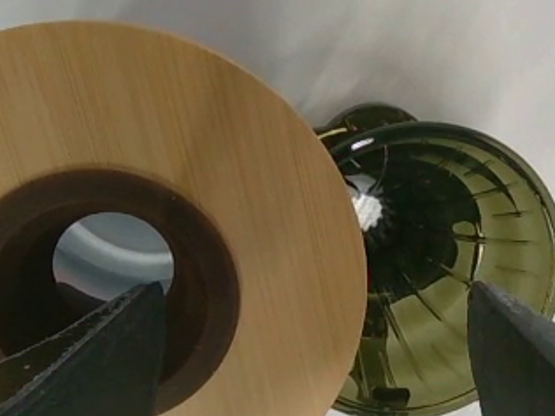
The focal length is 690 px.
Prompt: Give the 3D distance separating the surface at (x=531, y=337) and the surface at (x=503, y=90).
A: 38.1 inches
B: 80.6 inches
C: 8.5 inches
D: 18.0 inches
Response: C

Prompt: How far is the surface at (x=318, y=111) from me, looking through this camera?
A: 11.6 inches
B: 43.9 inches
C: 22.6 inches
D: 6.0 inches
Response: A

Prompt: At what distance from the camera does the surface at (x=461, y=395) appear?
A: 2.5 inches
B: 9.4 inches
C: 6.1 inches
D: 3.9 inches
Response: B

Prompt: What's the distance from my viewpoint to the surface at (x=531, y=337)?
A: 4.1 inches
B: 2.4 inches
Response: A

